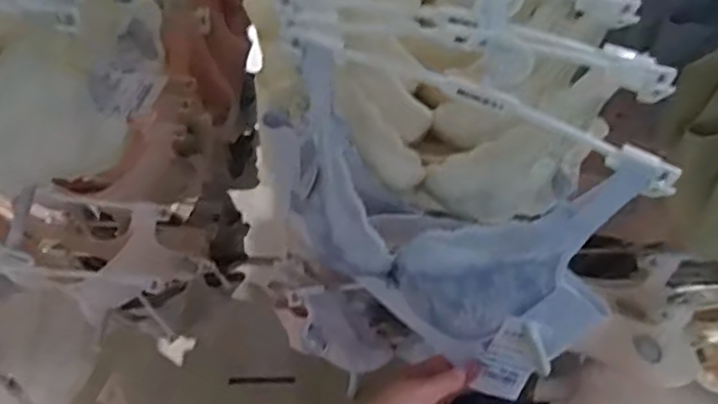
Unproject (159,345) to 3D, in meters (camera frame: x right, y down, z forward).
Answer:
(-0.447, 0.322, 1.505)

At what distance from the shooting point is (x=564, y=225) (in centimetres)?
47.9

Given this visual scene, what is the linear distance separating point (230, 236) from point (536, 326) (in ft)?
2.51

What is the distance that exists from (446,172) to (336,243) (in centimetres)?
10.8

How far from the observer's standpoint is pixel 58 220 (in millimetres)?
1029

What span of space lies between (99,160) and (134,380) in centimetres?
102.2

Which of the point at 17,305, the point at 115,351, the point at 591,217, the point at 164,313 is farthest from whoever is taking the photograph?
the point at 115,351

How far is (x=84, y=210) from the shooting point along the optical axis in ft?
3.40

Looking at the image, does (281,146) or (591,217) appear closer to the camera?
(591,217)

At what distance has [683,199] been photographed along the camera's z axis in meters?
0.63

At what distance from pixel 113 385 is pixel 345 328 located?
95.3 centimetres

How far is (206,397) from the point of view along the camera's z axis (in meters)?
1.51

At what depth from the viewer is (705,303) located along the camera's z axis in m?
0.87

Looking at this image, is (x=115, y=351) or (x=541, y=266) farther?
(x=115, y=351)

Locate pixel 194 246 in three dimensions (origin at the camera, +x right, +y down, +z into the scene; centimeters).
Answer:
(-20.9, 5.6, 85.5)

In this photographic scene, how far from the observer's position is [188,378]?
152.2 cm

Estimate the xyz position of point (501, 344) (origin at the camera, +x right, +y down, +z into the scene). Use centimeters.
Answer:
(12.3, 12.3, 57.8)

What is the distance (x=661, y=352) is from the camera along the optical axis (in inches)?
31.19

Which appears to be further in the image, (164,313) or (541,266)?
(164,313)

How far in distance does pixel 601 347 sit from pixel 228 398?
909 mm

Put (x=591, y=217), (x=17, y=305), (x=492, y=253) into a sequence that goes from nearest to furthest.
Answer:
(x=591, y=217) → (x=492, y=253) → (x=17, y=305)

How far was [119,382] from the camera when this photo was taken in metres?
1.50

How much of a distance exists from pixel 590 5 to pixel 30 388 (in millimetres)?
1402
